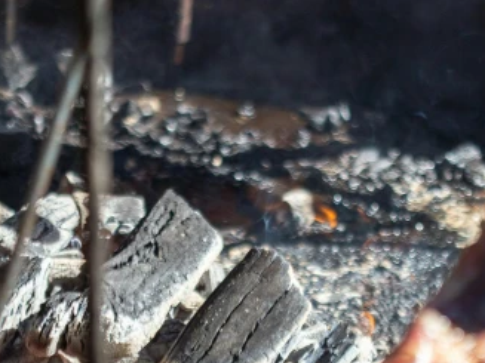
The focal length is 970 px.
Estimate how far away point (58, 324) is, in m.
3.84
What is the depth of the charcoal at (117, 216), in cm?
484.4
